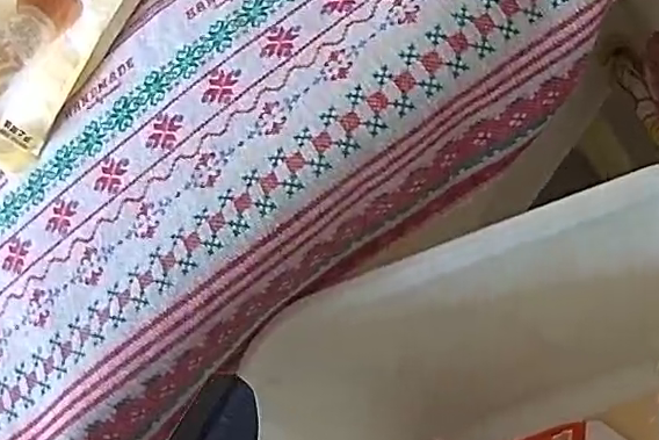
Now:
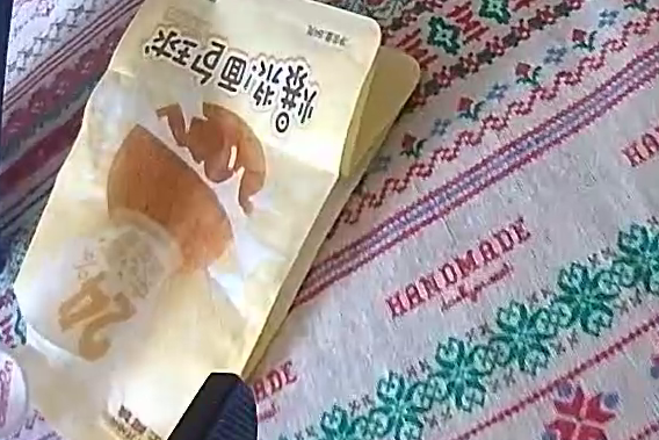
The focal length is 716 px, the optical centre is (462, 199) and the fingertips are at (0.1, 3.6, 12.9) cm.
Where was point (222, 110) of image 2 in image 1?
out of view
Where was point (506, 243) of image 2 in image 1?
out of view
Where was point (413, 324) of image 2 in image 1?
[198, 20]
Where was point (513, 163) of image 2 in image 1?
out of view
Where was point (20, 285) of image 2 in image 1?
out of view
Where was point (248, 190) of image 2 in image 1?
out of view
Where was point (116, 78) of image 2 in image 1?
out of view
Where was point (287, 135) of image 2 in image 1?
out of view
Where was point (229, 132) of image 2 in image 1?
out of view
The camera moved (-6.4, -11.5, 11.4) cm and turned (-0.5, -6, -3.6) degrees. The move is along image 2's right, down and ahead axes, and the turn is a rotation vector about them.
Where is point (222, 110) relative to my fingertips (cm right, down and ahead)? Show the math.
In image 1: out of view, so can't triangulate
Depth ≈ 20.0 cm
Right of the camera ≈ -7.0 cm
Down from the camera ≈ -2.6 cm
Offset = (right, down, depth) − fingertips = (-7.0, -2.6, 20.0) − (0.1, 3.6, 12.9) = (-7.1, -6.2, 7.1) cm
Between the fingers? no
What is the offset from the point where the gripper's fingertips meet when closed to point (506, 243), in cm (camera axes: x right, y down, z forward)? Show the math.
In image 1: out of view, so can't triangulate
Depth ≈ 17.7 cm
Right of the camera = (x − centre x) × depth / focal length = (506 − 462) × 17.7 / 716 = 1.1 cm
Down from the camera = (y − centre y) × depth / focal length = (243 − 199) × 17.7 / 716 = 1.1 cm
Offset = (right, down, depth) − fingertips = (1.1, 1.1, 17.7) − (0.1, 3.6, 12.9) = (1.0, -2.5, 4.8) cm
Between the fingers? no
